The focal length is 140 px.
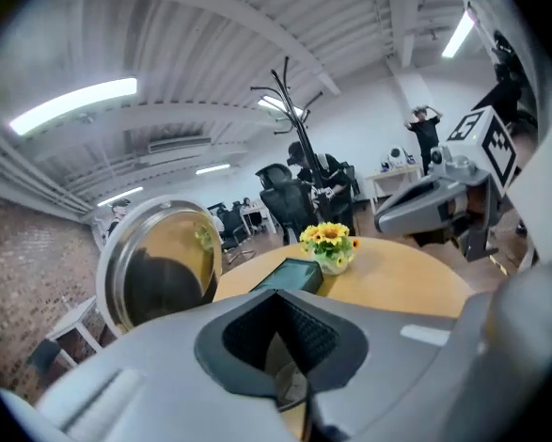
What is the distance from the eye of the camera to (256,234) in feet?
14.04

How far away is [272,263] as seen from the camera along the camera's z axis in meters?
0.69

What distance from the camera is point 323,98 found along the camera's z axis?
102.45 inches

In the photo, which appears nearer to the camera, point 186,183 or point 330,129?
point 330,129

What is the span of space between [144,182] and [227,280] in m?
4.60

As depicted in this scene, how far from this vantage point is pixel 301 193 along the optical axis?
3.059ft

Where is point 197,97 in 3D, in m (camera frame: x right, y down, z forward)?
(-1.235, -1.983, 1.649)

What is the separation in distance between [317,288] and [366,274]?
0.545 feet

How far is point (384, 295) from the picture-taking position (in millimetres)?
301

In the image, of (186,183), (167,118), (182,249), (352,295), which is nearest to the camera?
(182,249)

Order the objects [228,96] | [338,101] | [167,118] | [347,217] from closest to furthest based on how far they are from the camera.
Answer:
[347,217], [167,118], [228,96], [338,101]

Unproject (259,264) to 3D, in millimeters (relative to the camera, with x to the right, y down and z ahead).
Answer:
(-88, 231, 724)

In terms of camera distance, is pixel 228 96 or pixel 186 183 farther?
pixel 186 183

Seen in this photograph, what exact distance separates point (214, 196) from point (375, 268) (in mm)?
4969

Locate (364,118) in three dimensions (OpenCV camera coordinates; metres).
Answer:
(1.923, -2.199, 2.392)

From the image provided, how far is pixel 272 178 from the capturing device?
1028 millimetres

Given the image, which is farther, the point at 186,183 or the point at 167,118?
the point at 186,183

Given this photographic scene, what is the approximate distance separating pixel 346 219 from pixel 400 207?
1187 mm

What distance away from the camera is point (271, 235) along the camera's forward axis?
372.7cm

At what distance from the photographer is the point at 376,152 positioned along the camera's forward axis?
8.412ft

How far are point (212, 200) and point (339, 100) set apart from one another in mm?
4651

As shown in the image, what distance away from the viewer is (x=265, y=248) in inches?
118.67

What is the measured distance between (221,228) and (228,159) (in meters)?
2.46
